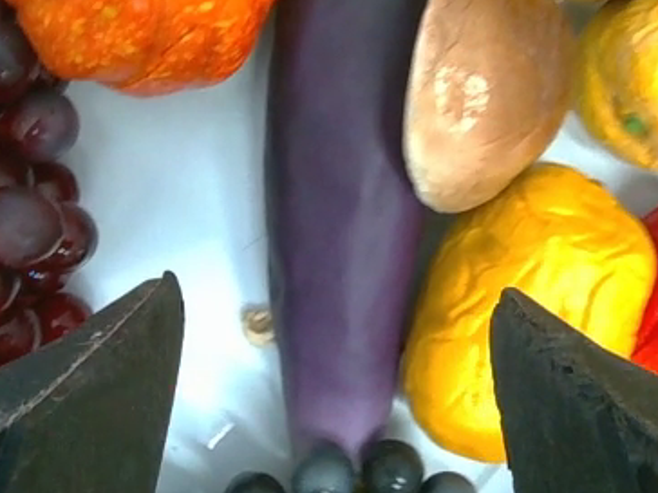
Input: Is pixel (132, 248) or is pixel (516, 298) the farther one from the camera?
Output: pixel (132, 248)
Input: What's the distance to pixel (534, 136) from the camera position in centimeters? A rough figure will do. Leave out the unit.
Output: 20
Input: What's the camera depth reading for pixel (335, 80) in centimeters? A rough figure will do. Leave out the unit.
Output: 20
